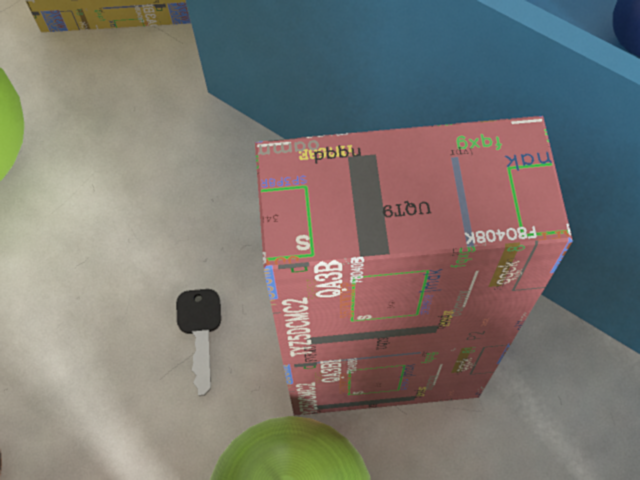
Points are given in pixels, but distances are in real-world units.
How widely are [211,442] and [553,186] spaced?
0.706 ft

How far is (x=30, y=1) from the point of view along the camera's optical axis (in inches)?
18.28

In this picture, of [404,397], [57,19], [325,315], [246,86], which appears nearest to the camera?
[325,315]

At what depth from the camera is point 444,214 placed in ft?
0.793

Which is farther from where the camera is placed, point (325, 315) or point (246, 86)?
point (246, 86)

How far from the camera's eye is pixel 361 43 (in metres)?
0.341

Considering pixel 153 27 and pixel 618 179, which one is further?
pixel 153 27

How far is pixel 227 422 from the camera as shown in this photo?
0.395m

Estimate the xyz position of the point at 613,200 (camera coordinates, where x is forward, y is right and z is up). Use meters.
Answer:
(0.321, 0.109, 0.015)

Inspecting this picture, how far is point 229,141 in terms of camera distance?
1.500 ft

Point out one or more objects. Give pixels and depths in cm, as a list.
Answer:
- box (406,257): 23.8 cm

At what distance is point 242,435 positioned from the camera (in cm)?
34.7

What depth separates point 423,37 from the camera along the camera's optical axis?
31.3 cm

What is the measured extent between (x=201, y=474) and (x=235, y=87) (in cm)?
19.2

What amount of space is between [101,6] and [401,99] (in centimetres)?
20.4

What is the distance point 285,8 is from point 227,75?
3.57 inches

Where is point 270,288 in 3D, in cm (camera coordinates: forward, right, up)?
(24.9, -1.4, -1.4)

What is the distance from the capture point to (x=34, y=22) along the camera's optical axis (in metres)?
0.492
